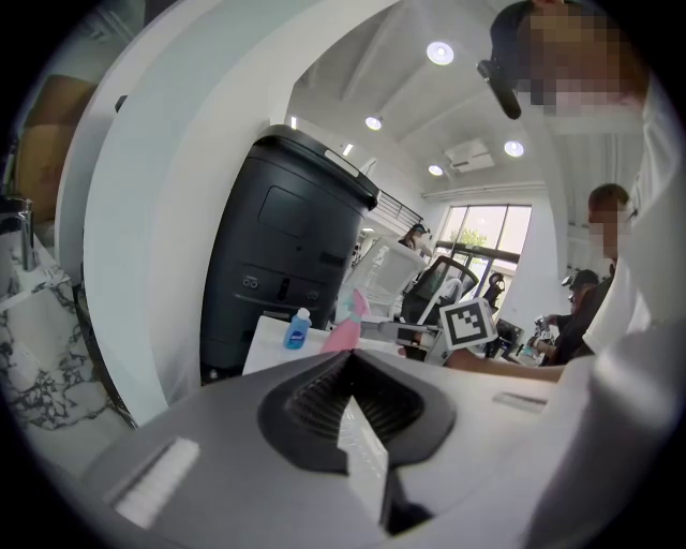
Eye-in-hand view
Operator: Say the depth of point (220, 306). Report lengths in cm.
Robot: around 44.5 cm
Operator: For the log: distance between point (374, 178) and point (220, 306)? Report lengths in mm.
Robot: around 6223 mm
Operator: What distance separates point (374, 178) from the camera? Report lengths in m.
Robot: around 5.342 m
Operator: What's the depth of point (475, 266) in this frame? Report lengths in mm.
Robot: around 4485 mm
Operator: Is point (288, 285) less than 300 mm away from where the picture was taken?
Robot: no
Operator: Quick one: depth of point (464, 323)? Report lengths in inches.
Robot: around 7.6 in
